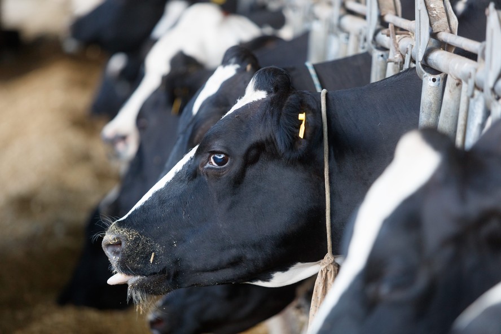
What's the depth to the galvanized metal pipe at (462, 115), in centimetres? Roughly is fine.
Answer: The range from the camera to the galvanized metal pipe at (462, 115) is 193 cm.
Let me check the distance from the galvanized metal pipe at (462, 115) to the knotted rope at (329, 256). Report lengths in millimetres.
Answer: The direct distance between the galvanized metal pipe at (462, 115) and the knotted rope at (329, 256) works out to 435 mm.
